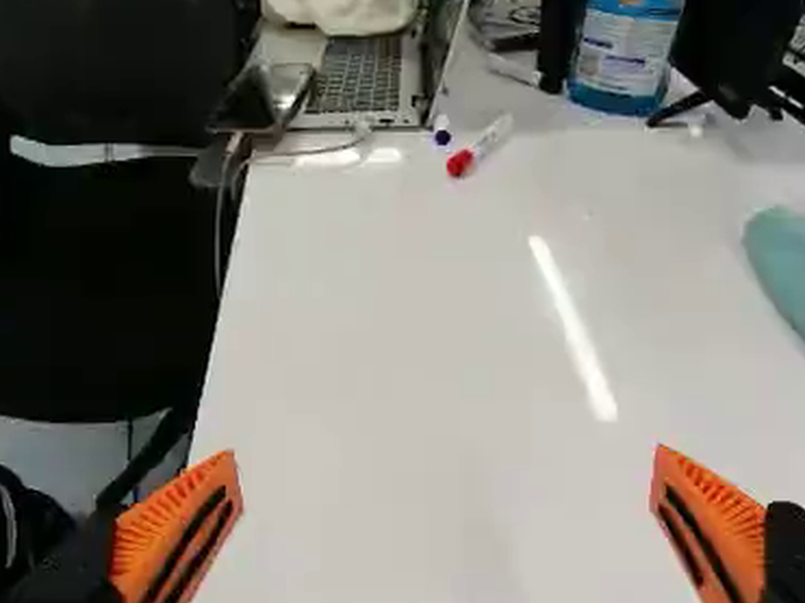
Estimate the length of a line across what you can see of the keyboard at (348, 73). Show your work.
True size ≈ 10.2 cm
Endpoints: (317, 73), (400, 73)
Size in the image = 400 − 317 = 83 px
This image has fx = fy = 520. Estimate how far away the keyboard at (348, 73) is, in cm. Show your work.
Depth = focal length × true size ÷ size in the image = 520 × 10.2 ÷ 83 = 63.9 cm
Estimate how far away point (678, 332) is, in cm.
35.0
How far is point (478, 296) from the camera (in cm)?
37.7
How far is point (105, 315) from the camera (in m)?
0.667
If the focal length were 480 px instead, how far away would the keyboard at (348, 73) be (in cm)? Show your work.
Depth = focal length × true size ÷ size in the image = 480 × 10.2 ÷ 83 = 59.0 cm
